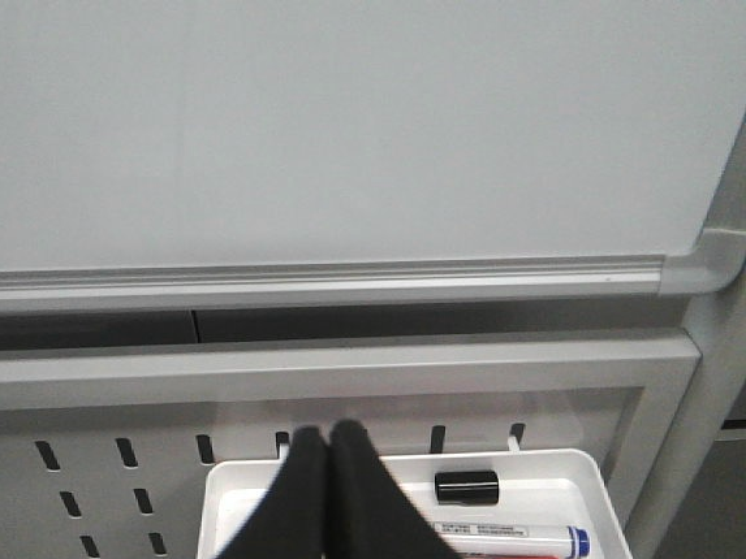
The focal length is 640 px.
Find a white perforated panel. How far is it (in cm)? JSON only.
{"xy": [95, 507], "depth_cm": 35.5}
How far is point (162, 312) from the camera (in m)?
0.269
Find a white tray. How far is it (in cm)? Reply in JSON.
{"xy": [590, 475], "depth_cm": 32.3}
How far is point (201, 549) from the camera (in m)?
0.300
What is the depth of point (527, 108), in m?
0.216
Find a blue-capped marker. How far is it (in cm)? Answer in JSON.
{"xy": [518, 536], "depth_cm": 30.5}
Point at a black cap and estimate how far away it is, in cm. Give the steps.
Pixel: (468, 488)
Endpoints: (435, 490), (499, 486)
Size in the image = √((499 - 435)² + (490 - 486)²) = 64 px
True size ≈ 3.2 cm
Depth = focal length × true size / size in the image = 640 × 3.2 / 64 = 32.0 cm
